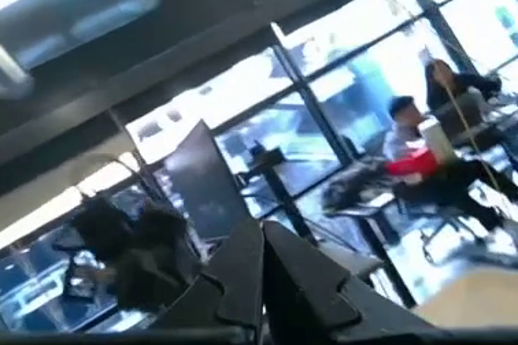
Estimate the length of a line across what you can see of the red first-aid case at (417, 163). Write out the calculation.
Physical span ≈ 23.7 cm
Opposite edges: (396, 174), (435, 156)
Span in the image = √((435 − 396)² + (174 − 156)²) = 43 px
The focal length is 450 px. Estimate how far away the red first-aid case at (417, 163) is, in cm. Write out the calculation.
Distance from the camera = focal length × physical span ÷ span in the image = 450 × 23.7 ÷ 43 = 248.0 cm
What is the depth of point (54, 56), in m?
3.325
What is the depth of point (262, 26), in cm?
368.4
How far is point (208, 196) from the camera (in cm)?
131.4
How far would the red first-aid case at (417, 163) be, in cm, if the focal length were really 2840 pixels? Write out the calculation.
Distance from the camera = focal length × physical span ÷ span in the image = 2840 × 23.7 ÷ 43 = 1565.3 cm
